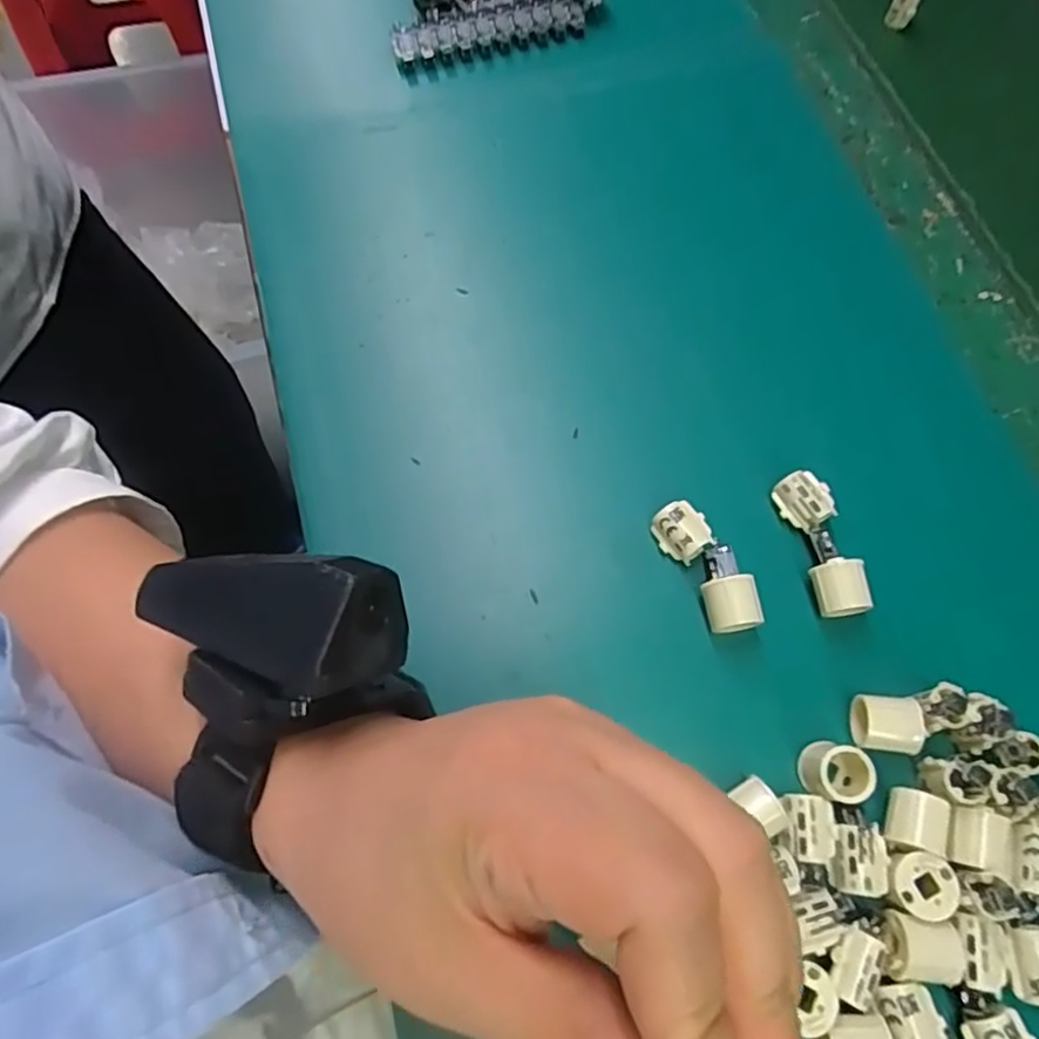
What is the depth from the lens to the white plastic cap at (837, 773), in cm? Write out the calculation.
Edge pixels: (797, 773), (876, 773)
Real size parallel to the image plane ≈ 2.8 cm
Size in pixels = 876 - 797 = 79 px
Focal length ≈ 720 px
Depth = focal length * real size / size in pixels = 720 * 2.8 / 79 = 25.5 cm
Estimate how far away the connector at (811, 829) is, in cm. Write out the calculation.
Edge pixels: (804, 793), (819, 864)
Real size parallel to the image plane ≈ 2.5 cm
Size in pixels = sqrt((819 - 804)^2 + (864 - 793)^2) = 73 px
Depth = focal length * real size / size in pixels = 720 * 2.5 / 73 = 24.7 cm
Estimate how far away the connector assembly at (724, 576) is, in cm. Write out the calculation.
Edge pixels: (669, 502), (748, 630)
Real size parallel to the image plane ≈ 5.9 cm
Size in pixels = sqrt((748 - 669)^2 + (630 - 502)^2) = 150 px
Depth = focal length * real size / size in pixels = 720 * 5.9 / 150 = 28.3 cm
